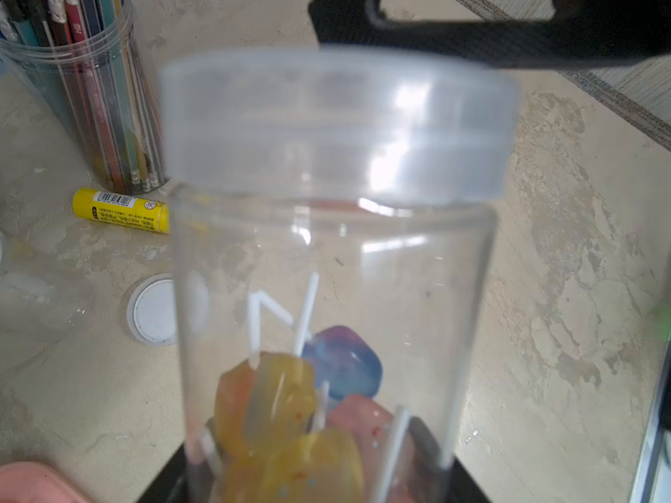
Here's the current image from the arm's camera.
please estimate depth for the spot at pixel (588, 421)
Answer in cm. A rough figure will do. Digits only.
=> 32
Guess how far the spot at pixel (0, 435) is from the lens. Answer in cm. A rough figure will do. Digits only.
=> 22
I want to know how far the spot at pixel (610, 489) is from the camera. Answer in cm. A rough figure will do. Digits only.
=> 31
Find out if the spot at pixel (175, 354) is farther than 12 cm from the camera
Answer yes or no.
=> Yes
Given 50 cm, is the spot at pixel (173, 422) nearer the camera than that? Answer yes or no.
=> Yes
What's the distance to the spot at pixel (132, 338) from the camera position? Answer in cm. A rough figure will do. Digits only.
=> 26
